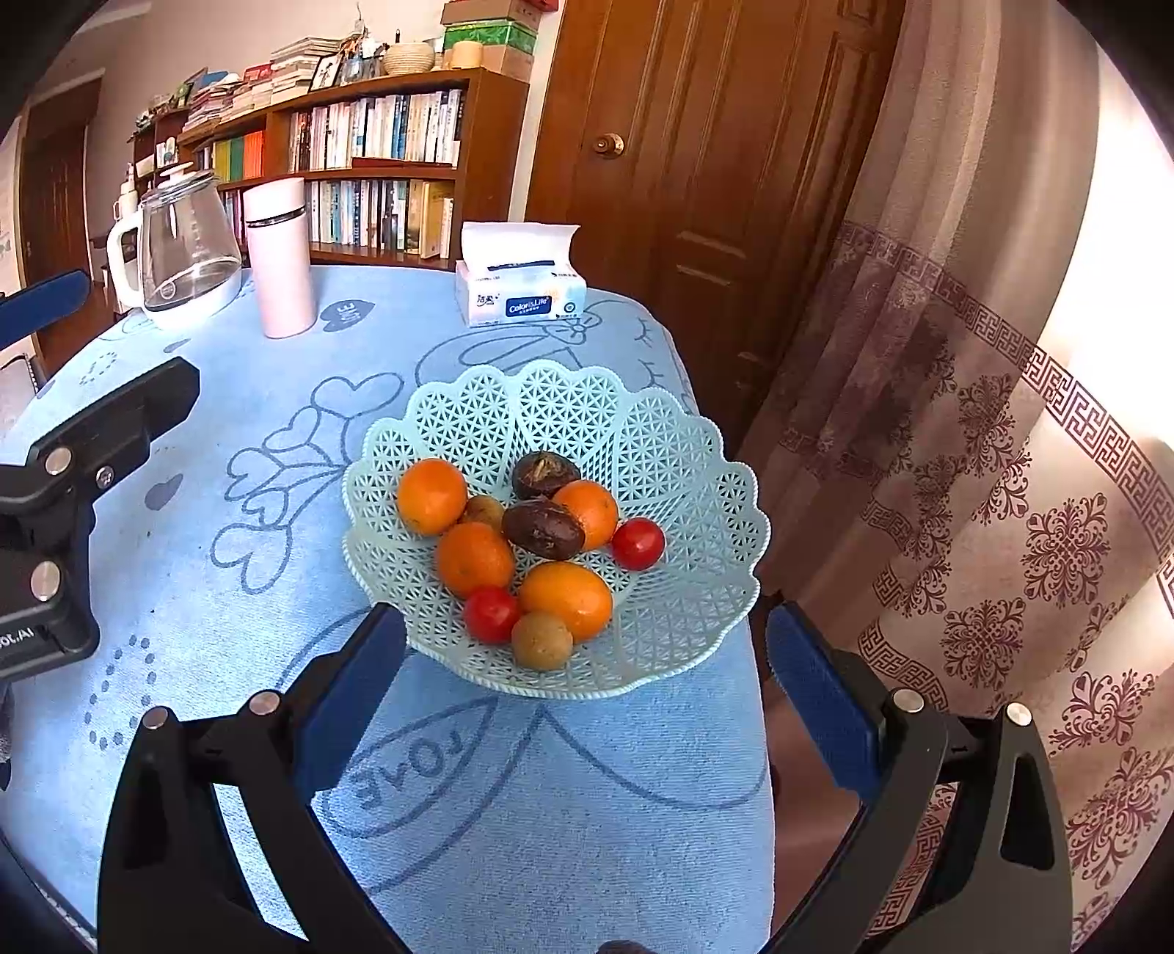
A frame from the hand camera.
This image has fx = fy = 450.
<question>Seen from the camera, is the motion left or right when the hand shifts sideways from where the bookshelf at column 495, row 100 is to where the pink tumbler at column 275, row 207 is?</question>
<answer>Left.</answer>
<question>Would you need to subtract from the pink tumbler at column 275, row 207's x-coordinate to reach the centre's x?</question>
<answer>No.</answer>
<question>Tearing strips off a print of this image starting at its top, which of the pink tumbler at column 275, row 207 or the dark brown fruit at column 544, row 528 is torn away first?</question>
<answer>The pink tumbler.</answer>
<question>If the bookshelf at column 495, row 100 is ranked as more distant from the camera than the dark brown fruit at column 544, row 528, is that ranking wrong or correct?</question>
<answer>Correct.</answer>
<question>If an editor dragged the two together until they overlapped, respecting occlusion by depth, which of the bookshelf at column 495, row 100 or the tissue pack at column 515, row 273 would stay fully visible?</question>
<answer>The tissue pack.</answer>
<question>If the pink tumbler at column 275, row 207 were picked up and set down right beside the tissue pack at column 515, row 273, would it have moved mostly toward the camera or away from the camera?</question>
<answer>Away from the camera.</answer>
